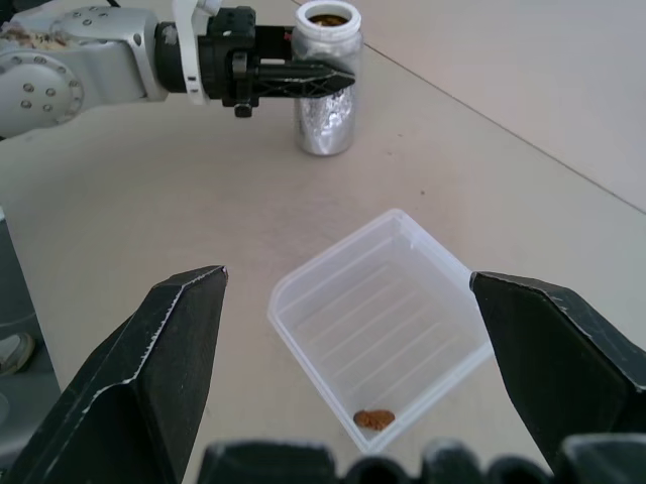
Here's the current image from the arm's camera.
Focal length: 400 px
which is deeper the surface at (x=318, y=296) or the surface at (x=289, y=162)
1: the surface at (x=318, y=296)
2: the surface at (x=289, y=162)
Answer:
2
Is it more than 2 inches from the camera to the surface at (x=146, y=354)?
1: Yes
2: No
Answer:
1
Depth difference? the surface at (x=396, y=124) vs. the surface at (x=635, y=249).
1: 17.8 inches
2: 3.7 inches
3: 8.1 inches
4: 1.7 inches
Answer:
2
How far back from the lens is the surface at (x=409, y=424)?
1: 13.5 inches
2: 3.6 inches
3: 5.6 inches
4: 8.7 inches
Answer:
4
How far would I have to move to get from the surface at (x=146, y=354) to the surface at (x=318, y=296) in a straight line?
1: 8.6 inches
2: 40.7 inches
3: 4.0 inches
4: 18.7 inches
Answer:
1
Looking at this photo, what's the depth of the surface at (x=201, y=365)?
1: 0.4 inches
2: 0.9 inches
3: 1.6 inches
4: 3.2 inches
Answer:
4
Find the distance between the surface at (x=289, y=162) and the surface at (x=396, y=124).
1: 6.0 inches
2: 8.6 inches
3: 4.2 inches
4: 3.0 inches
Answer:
3
